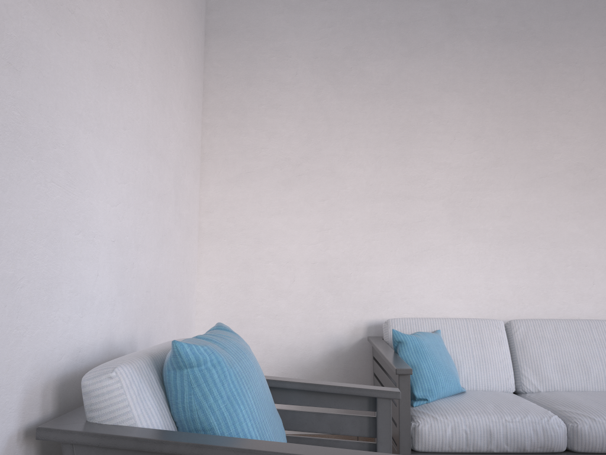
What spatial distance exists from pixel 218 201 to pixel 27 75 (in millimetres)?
2020

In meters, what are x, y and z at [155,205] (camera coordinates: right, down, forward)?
(-0.59, -0.09, 2.11)

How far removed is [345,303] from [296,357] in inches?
16.5

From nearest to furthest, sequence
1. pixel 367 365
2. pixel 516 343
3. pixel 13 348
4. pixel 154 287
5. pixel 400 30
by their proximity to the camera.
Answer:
pixel 13 348
pixel 154 287
pixel 516 343
pixel 367 365
pixel 400 30

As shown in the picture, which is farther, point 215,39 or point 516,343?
point 215,39

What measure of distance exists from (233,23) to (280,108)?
60 cm

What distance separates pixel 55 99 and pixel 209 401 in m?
0.78

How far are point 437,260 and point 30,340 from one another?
240cm

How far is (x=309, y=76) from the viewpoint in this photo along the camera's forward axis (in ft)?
10.5

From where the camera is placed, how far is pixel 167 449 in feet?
3.36

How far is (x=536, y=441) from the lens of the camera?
7.19 feet

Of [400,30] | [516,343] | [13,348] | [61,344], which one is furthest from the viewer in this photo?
[400,30]

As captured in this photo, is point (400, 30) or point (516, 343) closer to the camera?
point (516, 343)

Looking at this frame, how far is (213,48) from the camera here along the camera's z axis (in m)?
3.20

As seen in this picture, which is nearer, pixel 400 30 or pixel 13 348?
pixel 13 348

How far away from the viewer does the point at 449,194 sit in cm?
313

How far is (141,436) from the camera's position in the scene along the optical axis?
104 cm

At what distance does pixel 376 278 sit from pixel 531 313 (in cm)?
93

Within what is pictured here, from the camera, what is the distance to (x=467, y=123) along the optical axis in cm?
318

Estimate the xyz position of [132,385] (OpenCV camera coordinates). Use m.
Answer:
(-0.37, 0.34, 1.15)

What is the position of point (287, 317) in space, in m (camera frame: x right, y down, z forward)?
(-0.09, 0.52, 3.03)

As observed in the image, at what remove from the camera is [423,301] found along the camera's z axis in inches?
121

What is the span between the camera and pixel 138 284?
189 centimetres
